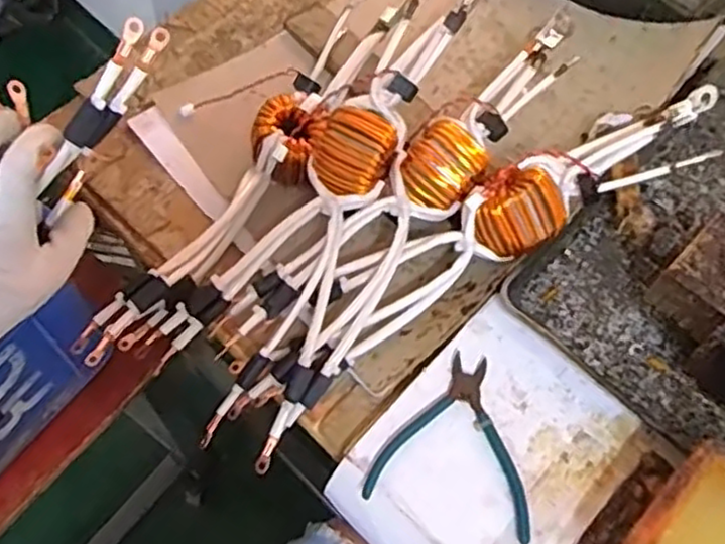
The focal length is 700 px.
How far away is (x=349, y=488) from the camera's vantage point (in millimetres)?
552

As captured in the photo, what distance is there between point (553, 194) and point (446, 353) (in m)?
0.163

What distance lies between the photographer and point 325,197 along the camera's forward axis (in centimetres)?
61.0

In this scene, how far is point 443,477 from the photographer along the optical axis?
553 mm

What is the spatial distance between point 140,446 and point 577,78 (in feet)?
3.090

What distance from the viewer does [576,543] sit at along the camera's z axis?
0.534 m

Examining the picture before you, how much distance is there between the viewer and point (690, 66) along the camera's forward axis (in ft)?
2.240

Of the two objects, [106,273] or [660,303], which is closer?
[660,303]

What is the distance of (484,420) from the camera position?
57.3 centimetres

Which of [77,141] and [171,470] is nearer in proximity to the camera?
[77,141]

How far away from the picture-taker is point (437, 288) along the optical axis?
2.044 ft

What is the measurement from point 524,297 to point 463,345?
0.075m

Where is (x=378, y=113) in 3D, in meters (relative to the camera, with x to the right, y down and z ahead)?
(0.014, -0.139, 0.615)

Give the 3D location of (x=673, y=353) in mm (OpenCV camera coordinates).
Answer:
(264, 69, 611)

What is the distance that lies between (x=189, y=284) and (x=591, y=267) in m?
0.365

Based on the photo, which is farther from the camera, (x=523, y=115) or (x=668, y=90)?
(x=523, y=115)

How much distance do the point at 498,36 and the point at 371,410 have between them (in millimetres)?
470

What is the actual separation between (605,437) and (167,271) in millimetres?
387

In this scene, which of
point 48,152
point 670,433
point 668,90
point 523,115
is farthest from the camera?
point 523,115

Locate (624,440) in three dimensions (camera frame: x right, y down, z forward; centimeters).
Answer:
(21.2, 13.7, 57.7)

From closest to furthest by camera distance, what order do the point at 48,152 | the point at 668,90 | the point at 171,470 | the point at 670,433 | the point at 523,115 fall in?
the point at 48,152 → the point at 670,433 → the point at 668,90 → the point at 523,115 → the point at 171,470

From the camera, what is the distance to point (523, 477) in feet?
1.823

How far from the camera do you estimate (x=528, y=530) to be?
1.744ft
